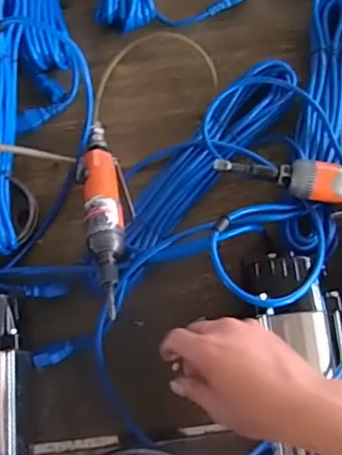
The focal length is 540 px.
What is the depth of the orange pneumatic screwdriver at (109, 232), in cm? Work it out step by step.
Opposite edges: (91, 129), (116, 316)
True size across the line of sight ~ 20.5 cm
Size in the image = sqrt((116 - 91)**2 + (316 - 129)**2) = 189 px
Distance from the camera = focal length * true size / size in the image = 540 * 20.5 / 189 = 58.6 cm
